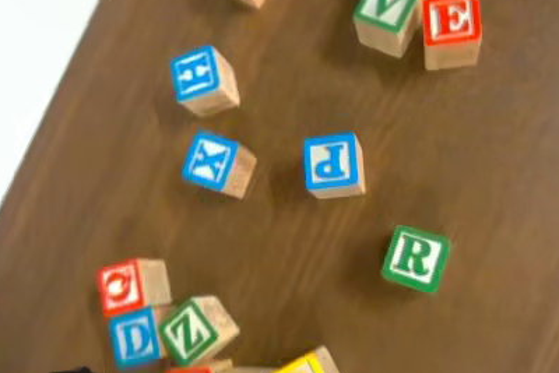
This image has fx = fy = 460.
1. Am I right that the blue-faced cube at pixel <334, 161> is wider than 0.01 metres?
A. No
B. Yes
B
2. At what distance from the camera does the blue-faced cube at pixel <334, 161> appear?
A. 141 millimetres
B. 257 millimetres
B
